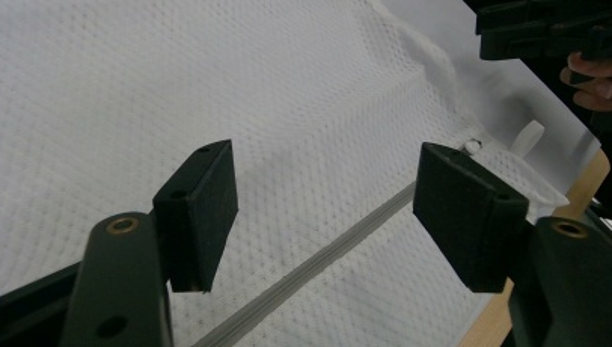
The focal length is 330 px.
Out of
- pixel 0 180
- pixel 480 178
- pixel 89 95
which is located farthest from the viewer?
pixel 89 95

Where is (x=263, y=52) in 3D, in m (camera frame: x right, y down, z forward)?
(-0.034, -0.095, 0.256)

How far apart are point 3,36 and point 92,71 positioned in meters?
0.048

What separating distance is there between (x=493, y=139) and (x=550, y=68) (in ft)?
0.616

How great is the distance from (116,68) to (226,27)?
0.295 ft

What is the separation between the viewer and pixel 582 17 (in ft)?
0.840

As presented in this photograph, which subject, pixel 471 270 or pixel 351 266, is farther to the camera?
pixel 351 266

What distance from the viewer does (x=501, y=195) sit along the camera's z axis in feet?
0.256

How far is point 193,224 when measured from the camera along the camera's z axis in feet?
0.250

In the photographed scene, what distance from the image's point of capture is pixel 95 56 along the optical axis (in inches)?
7.95

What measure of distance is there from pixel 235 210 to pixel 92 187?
9.5 centimetres

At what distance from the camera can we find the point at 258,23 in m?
0.270

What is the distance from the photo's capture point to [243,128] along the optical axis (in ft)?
0.709

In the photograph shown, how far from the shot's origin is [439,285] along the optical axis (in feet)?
0.704

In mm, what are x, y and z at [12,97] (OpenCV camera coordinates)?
(-157, -41, 173)

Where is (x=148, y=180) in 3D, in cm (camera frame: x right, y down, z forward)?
(-8.7, 0.4, 17.9)

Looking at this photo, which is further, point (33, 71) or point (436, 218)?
point (33, 71)

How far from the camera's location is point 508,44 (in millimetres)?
270

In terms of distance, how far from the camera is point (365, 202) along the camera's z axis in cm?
22.5

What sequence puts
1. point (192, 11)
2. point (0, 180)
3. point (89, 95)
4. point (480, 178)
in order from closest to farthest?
point (480, 178) < point (0, 180) < point (89, 95) < point (192, 11)

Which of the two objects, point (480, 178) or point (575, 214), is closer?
point (480, 178)

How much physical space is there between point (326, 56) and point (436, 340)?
226 mm

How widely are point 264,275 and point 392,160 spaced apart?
0.436 ft
